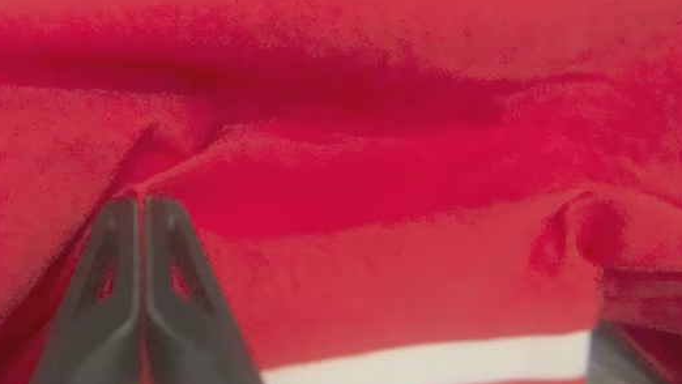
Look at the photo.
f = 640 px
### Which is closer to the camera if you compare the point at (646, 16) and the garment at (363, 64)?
the garment at (363, 64)

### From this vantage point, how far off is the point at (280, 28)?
0.117 m

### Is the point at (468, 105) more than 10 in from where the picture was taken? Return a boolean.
false

